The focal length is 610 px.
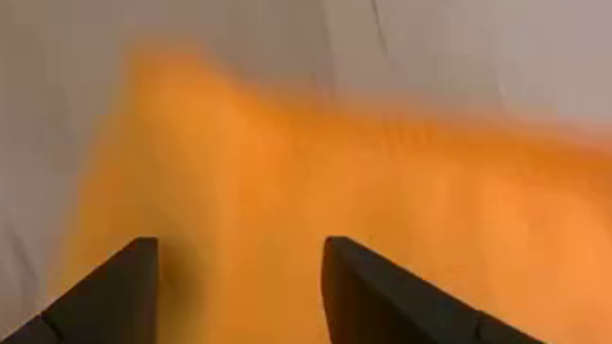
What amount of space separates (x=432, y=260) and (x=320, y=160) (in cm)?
3.6

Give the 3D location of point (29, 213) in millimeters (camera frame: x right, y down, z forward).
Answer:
(-62, 9, 131)

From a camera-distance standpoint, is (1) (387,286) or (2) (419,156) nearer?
(1) (387,286)

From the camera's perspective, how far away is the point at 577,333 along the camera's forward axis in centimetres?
16.4

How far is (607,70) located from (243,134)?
110 mm

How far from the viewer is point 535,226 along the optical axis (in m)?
0.169

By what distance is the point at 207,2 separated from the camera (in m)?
0.158

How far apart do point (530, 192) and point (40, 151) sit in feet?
0.407

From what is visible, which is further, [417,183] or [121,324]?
[417,183]

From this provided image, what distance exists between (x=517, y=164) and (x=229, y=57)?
0.263ft

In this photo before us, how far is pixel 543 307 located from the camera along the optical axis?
0.164m

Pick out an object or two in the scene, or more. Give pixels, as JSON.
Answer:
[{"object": "orange towel", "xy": [423, 265]}]

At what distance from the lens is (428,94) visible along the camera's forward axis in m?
0.171

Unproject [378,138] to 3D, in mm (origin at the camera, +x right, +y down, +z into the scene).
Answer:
(17, -9, 162)

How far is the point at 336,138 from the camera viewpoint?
15.8cm

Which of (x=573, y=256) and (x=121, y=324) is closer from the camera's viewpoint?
(x=121, y=324)

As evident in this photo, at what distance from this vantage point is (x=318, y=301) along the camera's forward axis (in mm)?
147

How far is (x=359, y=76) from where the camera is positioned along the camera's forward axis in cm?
16.6
